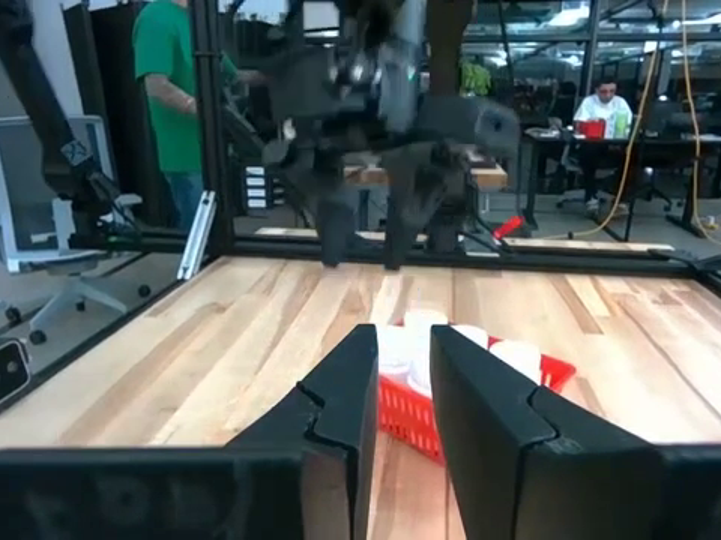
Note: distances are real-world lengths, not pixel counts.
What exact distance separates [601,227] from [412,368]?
3637 millimetres

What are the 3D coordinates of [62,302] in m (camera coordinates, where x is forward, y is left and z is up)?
(2.339, 1.423, -0.154)

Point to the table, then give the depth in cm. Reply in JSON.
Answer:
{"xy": [250, 323], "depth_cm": 56.6}

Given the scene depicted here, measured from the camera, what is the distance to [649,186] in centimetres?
355.1

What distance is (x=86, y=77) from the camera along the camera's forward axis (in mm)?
3239

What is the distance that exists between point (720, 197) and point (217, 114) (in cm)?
447.8

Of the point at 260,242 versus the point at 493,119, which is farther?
the point at 260,242

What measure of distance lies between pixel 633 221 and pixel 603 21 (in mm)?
1549

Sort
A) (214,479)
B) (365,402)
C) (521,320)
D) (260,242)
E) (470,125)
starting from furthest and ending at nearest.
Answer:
1. (260,242)
2. (521,320)
3. (470,125)
4. (365,402)
5. (214,479)

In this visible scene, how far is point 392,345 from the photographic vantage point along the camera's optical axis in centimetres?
39.1

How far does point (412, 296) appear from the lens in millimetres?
648

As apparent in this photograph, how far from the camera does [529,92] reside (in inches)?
153.89

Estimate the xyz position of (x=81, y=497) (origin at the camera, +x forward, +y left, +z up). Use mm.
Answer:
(34, 19, -16)

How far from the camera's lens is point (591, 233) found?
11.159 feet

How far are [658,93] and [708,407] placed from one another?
393.4 centimetres

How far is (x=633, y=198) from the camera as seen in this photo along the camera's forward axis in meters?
3.502

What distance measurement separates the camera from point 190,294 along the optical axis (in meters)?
0.652

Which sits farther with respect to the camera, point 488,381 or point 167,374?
point 167,374
